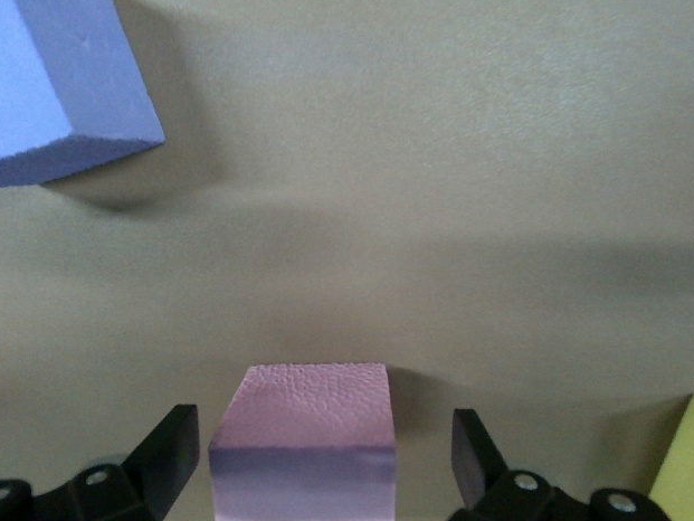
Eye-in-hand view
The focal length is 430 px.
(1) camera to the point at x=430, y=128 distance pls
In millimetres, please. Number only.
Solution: 167
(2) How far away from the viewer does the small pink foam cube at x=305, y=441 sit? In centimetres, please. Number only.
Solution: 12.9
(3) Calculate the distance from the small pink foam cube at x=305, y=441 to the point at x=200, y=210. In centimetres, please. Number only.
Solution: 10.0
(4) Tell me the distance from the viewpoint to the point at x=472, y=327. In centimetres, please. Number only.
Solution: 18.4
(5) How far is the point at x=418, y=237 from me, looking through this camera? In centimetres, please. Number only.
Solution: 17.7
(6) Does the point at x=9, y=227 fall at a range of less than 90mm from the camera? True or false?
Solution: false
